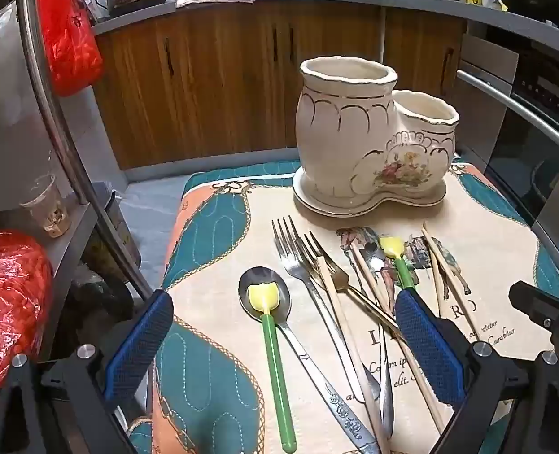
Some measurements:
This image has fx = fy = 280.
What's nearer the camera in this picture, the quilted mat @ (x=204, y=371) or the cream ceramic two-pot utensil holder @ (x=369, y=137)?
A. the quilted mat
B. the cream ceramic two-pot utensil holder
A. the quilted mat
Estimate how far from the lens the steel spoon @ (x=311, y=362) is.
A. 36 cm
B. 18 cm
B. 18 cm
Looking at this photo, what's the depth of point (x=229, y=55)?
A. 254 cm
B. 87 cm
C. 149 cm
B. 87 cm
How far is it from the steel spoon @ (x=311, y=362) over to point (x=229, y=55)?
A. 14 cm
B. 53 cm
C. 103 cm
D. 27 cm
C. 103 cm
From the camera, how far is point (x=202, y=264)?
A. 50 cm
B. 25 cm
B. 25 cm
